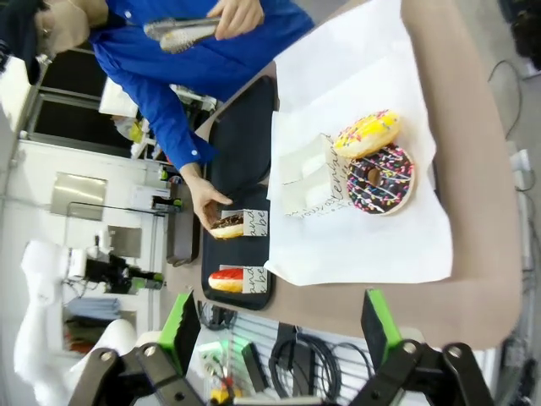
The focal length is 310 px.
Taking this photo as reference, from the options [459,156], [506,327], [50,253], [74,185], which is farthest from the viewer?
[74,185]

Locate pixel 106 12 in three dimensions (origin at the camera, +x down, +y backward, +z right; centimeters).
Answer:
(-48.9, -56.8, -38.8)

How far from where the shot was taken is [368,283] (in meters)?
0.39

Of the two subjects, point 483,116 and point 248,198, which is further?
point 248,198

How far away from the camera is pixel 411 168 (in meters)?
0.33

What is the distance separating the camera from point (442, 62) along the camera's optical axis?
0.32 m

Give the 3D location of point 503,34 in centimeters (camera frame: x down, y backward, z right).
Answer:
(-69.3, -78.3, 92.3)

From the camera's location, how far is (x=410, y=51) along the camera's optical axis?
13.22 inches

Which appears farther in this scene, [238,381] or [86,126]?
[86,126]

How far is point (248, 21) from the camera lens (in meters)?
0.47

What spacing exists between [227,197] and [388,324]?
0.62 meters

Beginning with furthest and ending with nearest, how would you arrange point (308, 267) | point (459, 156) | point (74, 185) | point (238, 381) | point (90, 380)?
point (74, 185) → point (238, 381) → point (308, 267) → point (459, 156) → point (90, 380)

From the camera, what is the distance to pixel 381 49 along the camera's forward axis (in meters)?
0.39

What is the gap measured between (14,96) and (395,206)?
369.9 centimetres

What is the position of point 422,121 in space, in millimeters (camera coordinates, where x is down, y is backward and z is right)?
(-109, -327, 187)

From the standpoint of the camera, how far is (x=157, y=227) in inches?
125.71

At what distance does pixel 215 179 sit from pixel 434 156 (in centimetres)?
58.1

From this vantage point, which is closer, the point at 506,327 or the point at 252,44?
the point at 506,327

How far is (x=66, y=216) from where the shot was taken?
2.74 m

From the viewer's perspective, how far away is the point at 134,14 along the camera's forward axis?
0.57 meters

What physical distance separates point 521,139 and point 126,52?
49.17 inches

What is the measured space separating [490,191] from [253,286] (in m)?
0.42

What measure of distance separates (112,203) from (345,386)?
10.044ft
